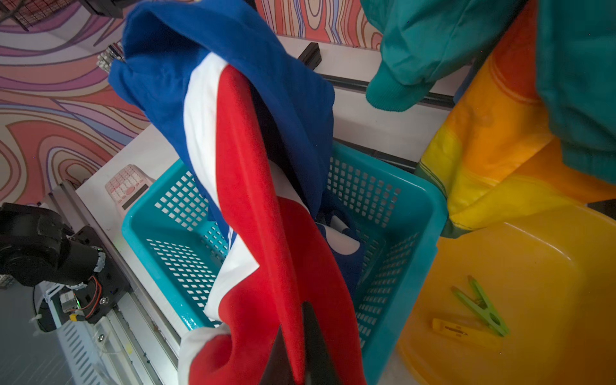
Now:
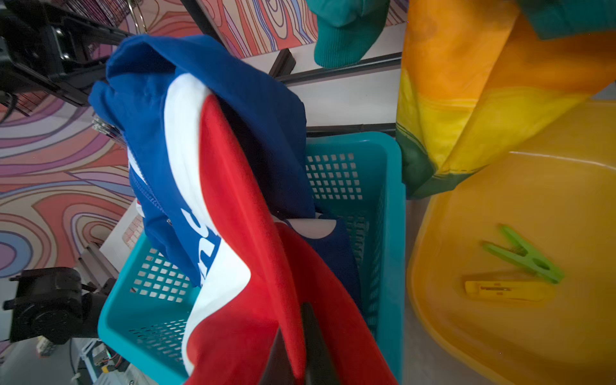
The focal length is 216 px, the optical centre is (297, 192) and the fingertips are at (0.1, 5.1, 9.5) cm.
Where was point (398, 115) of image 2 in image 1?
[425, 157]
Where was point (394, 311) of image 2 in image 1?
[388, 339]
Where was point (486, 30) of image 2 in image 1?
[527, 138]
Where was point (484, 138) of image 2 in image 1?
[492, 207]
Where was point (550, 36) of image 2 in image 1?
[572, 167]
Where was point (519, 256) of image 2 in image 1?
[479, 308]
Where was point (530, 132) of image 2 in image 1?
[526, 212]
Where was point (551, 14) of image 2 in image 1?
[581, 157]
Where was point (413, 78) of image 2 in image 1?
[462, 149]
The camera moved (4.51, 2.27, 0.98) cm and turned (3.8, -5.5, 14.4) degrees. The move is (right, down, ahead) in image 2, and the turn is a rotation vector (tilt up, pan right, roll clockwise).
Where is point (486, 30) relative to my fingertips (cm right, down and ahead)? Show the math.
Match in image 1: (527, 138)
Lens distortion: small
With the camera's turn undone = (527, 138) rotated by (-3.8, 5.5, -14.4) degrees = (548, 85)
Shift in x = 548 - 486 = 62 px
Pixels from centre = 548 - 297 = 251 px
Depth = (focal length * move right - pixels from centre * move ahead) / shift = (216 * 4.51 - 251 * 0.98) / 62 = (974.16 - 245.98) / 62 = 728.18 / 62 = 11.7 cm
Right of the camera ~ 10.3 cm
Down from the camera ~ -8.2 cm
From the fingertips = (right, down, depth) - fingertips = (10.3, -8.2, 11.7) - (0.1, 5.1, 9.5) = (10.2, -13.3, 2.2) cm
If I closed now, would that point be between the fingertips? no
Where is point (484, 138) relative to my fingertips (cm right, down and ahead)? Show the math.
Match in image 1: (492, 207)
Lens distortion: small
With the camera's turn undone = (492, 207) rotated by (-3.8, 5.5, -14.4) degrees = (532, 167)
Shift in x = 532 - 484 = 48 px
Pixels from centre = 532 - 297 = 235 px
Depth = (focal length * move right - pixels from centre * move ahead) / shift = (216 * 4.51 - 235 * 0.98) / 48 = (974.16 - 230.3) / 48 = 743.86 / 48 = 15.5 cm
Right of the camera ~ 13.5 cm
Down from the camera ~ -3.6 cm
From the fingertips = (right, down, depth) - fingertips = (13.5, -3.6, 15.5) - (0.1, 5.1, 9.5) = (13.4, -8.7, 6.0) cm
If I closed now, would that point be between the fingertips? no
